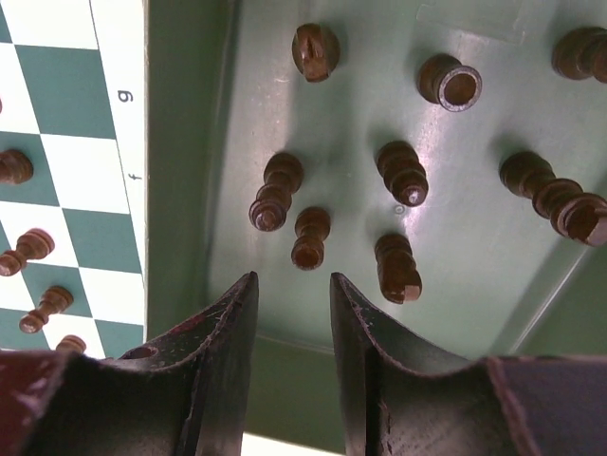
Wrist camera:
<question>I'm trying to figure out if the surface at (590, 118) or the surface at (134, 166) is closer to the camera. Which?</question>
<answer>That would be the surface at (590, 118).</answer>
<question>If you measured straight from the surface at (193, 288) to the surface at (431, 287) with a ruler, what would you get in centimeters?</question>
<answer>Straight line: 12.3 cm.</answer>
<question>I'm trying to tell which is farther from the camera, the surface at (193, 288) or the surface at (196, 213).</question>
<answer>The surface at (193, 288), it's more distant.</answer>
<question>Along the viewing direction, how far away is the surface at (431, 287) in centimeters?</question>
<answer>The surface at (431, 287) sits about 18.8 cm away.</answer>
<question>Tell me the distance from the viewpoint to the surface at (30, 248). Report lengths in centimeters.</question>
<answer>Its depth is about 18.8 cm.</answer>
